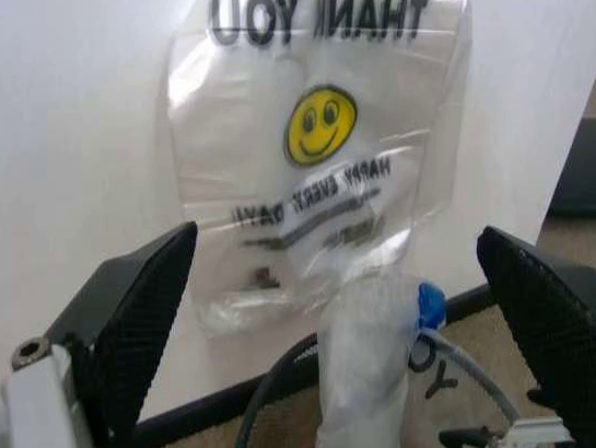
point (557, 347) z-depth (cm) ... 9
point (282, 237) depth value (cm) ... 38
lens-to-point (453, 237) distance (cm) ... 60
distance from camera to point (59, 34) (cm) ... 30
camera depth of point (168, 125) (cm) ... 36
